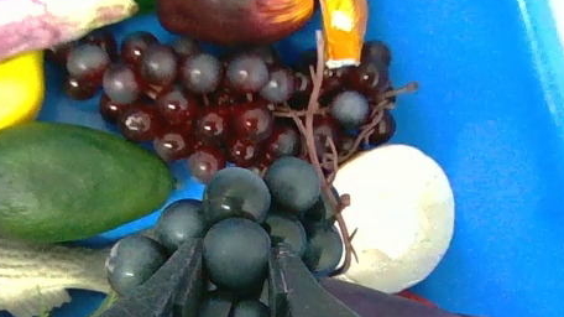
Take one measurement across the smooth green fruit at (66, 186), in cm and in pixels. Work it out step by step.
True span ≈ 5.4 cm
Opposite edges: (66, 124), (66, 240)
Span in pixels = 240 − 124 = 116 px
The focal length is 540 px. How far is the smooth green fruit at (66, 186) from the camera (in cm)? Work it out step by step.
Depth = focal length × true span / span in pixels = 540 × 5.4 / 116 = 25.1 cm
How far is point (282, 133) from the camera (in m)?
0.276
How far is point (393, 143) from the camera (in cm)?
29.8
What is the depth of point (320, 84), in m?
0.277
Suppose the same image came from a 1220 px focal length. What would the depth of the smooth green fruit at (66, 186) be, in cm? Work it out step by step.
Depth = focal length × true span / span in pixels = 1220 × 5.4 / 116 = 56.8 cm
